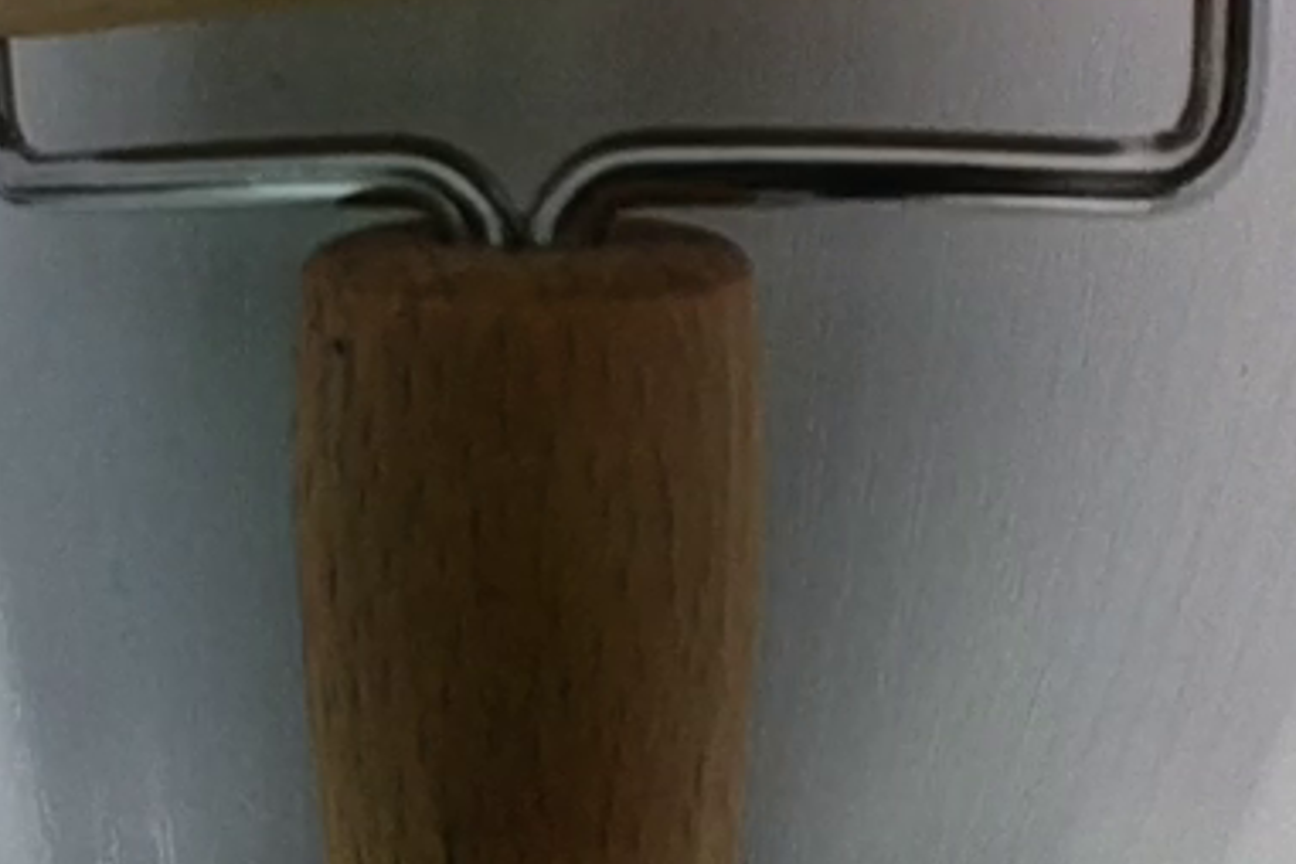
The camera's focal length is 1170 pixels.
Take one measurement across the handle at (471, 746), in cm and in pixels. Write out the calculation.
Physical span: about 2.7 cm
Edge pixels: (318, 746), (743, 746)
Span in pixels = 743 - 318 = 425 px
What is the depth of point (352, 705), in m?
0.07
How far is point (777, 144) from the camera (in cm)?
7.4
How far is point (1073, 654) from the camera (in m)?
0.08
